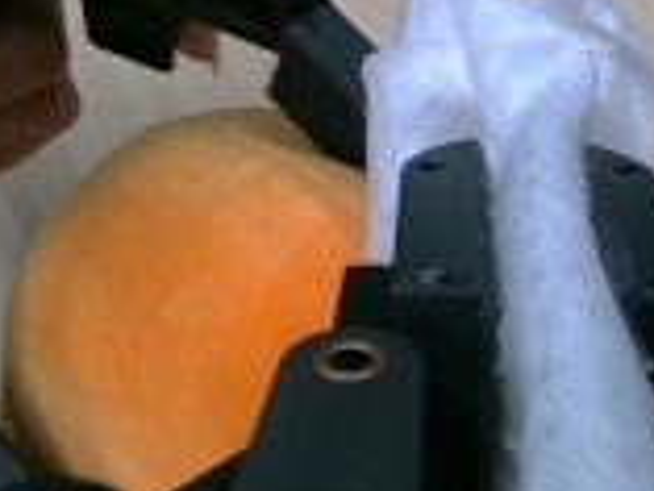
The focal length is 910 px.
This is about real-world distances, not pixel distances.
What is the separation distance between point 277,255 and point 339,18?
0.050 metres

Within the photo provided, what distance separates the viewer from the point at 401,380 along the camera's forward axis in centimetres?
6.8

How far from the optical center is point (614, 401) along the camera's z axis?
7.3 centimetres

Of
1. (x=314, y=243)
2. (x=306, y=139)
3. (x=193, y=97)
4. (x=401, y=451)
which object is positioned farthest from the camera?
(x=193, y=97)

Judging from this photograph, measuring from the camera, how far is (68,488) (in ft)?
0.213

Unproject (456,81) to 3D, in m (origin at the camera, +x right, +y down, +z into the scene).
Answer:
(0.020, -0.025, 0.135)

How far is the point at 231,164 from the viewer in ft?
0.461

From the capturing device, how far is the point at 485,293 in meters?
0.078

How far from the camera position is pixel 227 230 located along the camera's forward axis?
12.6 centimetres

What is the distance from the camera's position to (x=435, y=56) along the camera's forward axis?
0.466 ft

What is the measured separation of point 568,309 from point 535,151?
30mm

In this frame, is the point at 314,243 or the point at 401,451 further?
the point at 314,243

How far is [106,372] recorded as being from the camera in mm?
118

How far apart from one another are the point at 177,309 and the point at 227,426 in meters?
0.019

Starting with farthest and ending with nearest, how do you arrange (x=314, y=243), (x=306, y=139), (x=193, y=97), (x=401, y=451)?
(x=193, y=97) → (x=306, y=139) → (x=314, y=243) → (x=401, y=451)

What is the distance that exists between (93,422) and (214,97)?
0.214m

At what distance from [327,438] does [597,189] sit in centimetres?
4.7

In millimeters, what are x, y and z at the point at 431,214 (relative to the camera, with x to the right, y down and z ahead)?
(10, -3, 89)

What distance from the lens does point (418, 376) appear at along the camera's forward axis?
0.068m

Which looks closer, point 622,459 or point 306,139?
point 622,459

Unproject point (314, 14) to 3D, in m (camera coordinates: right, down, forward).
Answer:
(-0.002, -0.039, 0.149)
